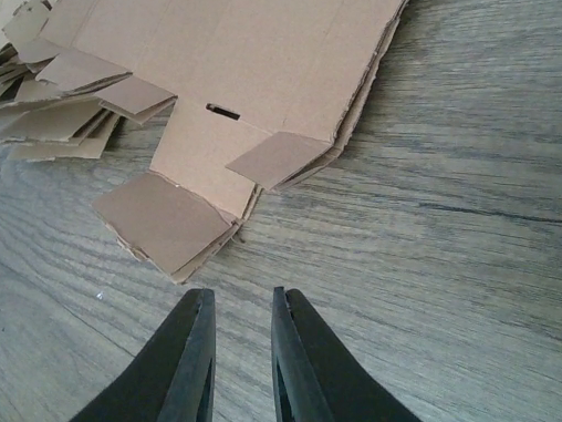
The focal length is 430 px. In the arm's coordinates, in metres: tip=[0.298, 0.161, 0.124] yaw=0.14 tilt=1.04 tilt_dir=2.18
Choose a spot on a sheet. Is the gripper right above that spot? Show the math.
Sheet: at (259, 24)
Spot straight below the gripper: (410, 336)
Gap right in the image ≈ -0.060 m
Gap up in the image ≈ 0.187 m
Image right, in the arm's axes = (cos(yaw), sin(yaw)) = (cos(0.14), sin(0.14)) = (0.990, 0.140)
Image up, in the arm's axes = (-sin(yaw), cos(yaw)) = (-0.140, 0.990)
Move = gap right · image right + gap up · image up = -0.060 · (0.990, 0.140) + 0.187 · (-0.140, 0.990) = (-0.086, 0.177) m
Goal = tip + move = (0.298, 0.161) + (-0.086, 0.177) = (0.212, 0.338) m
Distance to move = √((-0.086)² + 0.177²) = 0.197 m
Lined up (within 0.02 m)? 0.197 ≥ 0.02, so no
